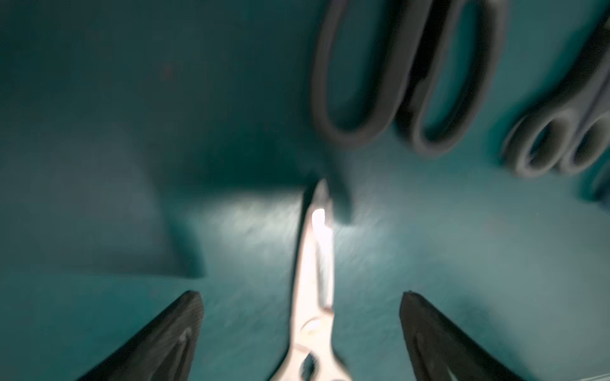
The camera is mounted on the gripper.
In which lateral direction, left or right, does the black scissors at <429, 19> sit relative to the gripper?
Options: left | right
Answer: right
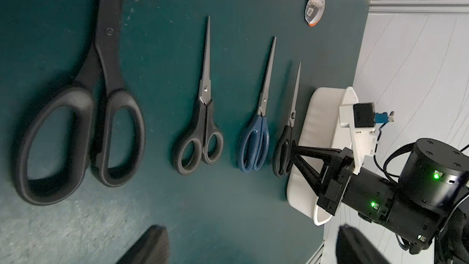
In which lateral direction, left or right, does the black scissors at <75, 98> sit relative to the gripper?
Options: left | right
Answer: left
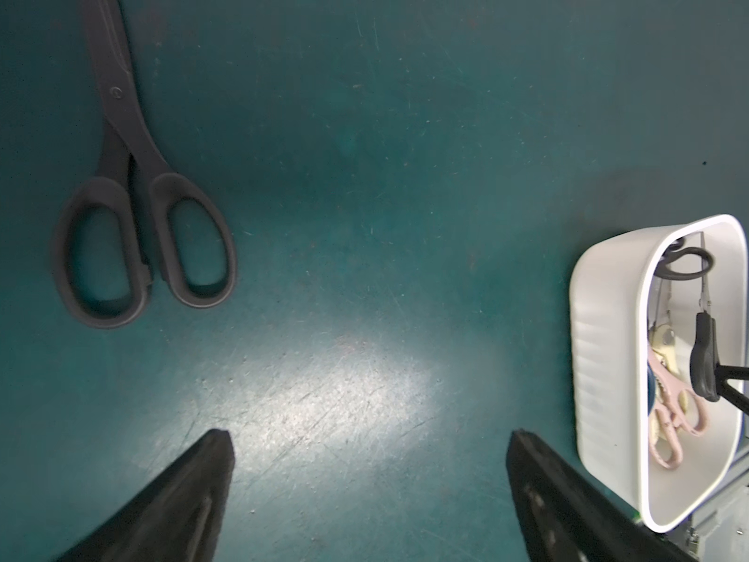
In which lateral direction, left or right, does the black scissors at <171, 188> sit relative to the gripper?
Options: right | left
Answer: left
